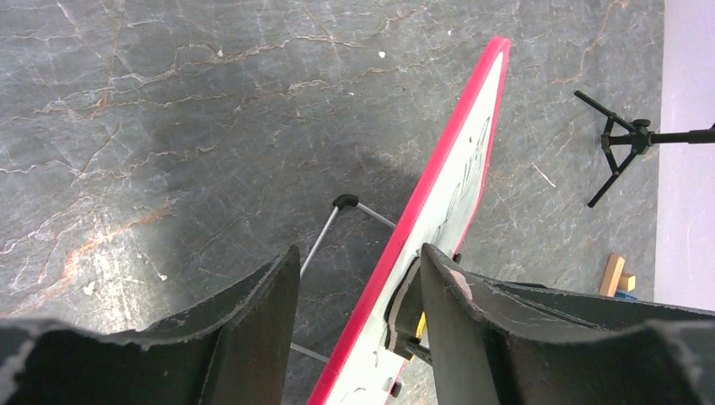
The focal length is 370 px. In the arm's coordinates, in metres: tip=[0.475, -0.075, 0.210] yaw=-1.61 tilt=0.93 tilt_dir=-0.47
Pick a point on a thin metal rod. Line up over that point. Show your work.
Thin metal rod: at (335, 210)
Where the gripper would land: (252, 212)
Error right in the image ≈ 0.081 m
Error up in the image ≈ -0.003 m
Image right, in the arm's axes = (cos(yaw), sin(yaw)) = (cos(-1.61), sin(-1.61)) = (-0.039, -0.999)
Image up, in the arm's axes = (-sin(yaw), cos(yaw)) = (0.999, -0.039)
Move = error right · image right + error up · image up = 0.081 · (-0.039, -0.999) + (-0.003) · (0.999, -0.039) = (-0.006, -0.081) m
Target = tip + move = (0.475, -0.075) + (-0.006, -0.081) = (0.469, -0.156) m
Length of the move = √((-0.006)² + (-0.081)²) = 0.081 m
Lined up already (within 0.02 m)? 0.081 ≥ 0.02, so no
